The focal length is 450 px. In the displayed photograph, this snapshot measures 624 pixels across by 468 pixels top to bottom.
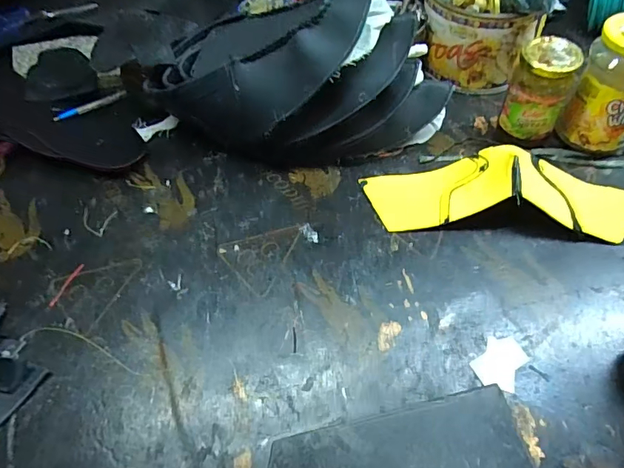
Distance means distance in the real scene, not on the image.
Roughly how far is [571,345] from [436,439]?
0.510 feet

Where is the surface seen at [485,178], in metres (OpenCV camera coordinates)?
(0.179, -0.057, 0.461)

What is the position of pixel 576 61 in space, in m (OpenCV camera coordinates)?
(0.259, -0.169, 0.436)

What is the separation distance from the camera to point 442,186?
0.484 meters

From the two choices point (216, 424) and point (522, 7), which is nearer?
point (216, 424)

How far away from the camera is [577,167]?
503 mm

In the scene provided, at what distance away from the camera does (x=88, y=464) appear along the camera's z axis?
0.366m

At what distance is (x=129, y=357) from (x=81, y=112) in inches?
13.72

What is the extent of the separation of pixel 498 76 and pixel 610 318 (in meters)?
0.318

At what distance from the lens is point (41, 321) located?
444 mm

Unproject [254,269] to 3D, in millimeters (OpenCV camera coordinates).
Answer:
(-58, 35, 459)

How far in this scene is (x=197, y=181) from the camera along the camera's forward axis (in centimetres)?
53.5

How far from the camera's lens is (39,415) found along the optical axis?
0.391 metres

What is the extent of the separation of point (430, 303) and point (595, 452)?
16.7 cm

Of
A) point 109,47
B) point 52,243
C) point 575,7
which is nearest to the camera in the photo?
point 52,243

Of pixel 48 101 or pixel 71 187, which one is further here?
pixel 48 101

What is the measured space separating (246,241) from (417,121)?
0.786 ft

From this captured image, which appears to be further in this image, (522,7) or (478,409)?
(522,7)

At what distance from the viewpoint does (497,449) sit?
324 millimetres

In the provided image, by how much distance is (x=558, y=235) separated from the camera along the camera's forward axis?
0.446 m

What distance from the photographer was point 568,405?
359 mm

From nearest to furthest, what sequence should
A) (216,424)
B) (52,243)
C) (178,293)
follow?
(216,424) → (178,293) → (52,243)

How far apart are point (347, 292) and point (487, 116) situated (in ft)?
0.978
